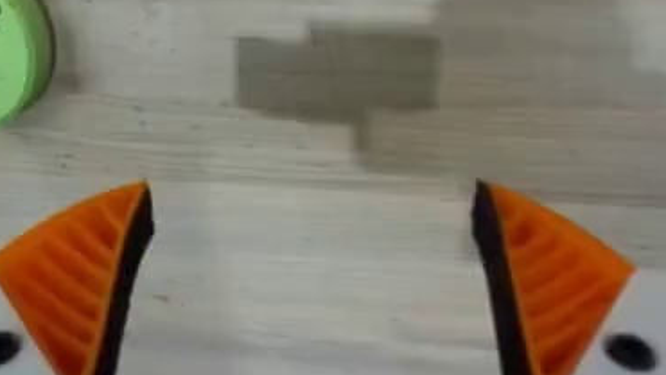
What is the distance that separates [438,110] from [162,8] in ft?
0.452

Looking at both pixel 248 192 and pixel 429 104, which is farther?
pixel 248 192

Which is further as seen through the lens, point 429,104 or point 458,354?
point 458,354

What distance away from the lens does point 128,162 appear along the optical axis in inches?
13.38

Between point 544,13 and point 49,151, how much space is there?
0.836 feet

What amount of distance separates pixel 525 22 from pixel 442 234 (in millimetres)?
111

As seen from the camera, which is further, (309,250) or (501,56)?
(309,250)

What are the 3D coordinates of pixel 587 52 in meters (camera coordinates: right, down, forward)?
(0.110, -0.059, 0.289)

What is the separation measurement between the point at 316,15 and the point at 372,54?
3.1 cm

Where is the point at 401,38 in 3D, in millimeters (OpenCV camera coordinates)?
(30, -67, 296)

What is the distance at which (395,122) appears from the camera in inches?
12.33

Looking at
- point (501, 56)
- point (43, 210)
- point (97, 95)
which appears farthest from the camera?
point (43, 210)

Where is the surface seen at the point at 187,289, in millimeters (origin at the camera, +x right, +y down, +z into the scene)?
(-83, 58, 371)

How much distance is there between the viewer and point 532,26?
287 millimetres

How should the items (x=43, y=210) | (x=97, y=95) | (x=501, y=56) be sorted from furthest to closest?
1. (x=43, y=210)
2. (x=97, y=95)
3. (x=501, y=56)

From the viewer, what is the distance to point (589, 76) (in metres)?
0.293

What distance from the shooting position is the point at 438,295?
1.153 ft

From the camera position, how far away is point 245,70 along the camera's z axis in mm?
311

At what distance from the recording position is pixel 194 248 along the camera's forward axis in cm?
35.8

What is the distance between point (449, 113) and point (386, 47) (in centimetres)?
4.3

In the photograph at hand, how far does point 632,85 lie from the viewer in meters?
0.293

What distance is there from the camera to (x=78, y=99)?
0.328 m

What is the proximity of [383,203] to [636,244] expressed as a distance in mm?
123
